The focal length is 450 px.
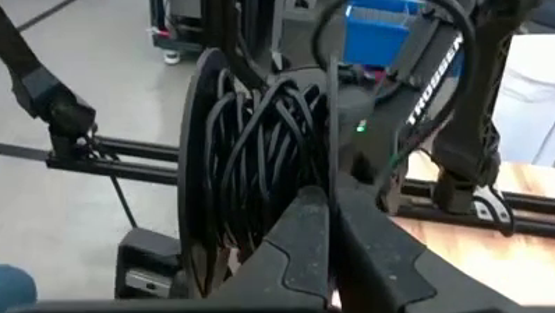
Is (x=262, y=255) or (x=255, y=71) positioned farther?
(x=255, y=71)

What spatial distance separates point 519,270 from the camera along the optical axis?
0.62 m

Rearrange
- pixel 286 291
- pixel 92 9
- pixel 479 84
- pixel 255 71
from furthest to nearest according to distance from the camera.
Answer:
1. pixel 92 9
2. pixel 255 71
3. pixel 479 84
4. pixel 286 291

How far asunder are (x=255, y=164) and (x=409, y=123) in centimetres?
26.3

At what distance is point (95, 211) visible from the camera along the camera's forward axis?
169.5cm

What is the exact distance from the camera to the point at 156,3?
2482mm

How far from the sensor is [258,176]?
120mm

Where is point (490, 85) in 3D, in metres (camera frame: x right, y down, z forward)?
(0.247, -0.082, 0.513)

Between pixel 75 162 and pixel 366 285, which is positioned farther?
pixel 75 162

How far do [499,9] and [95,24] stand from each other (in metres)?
3.09

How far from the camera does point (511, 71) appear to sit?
5.338 feet

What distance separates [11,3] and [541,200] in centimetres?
361.9

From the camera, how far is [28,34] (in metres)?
2.85

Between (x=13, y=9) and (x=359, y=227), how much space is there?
371.6cm

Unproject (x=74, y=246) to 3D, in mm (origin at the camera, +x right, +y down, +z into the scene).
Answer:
(-687, 303, 1562)

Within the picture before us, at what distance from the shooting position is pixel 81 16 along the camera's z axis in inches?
122.89

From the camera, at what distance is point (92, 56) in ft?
8.75

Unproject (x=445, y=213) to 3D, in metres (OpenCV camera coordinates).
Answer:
(0.253, 0.085, 0.679)

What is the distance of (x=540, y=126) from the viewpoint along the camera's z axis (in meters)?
1.72

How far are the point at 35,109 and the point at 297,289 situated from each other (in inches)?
27.17

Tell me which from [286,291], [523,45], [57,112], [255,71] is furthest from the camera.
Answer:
[523,45]

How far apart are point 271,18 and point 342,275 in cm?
270.4

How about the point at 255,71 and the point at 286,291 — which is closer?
the point at 286,291
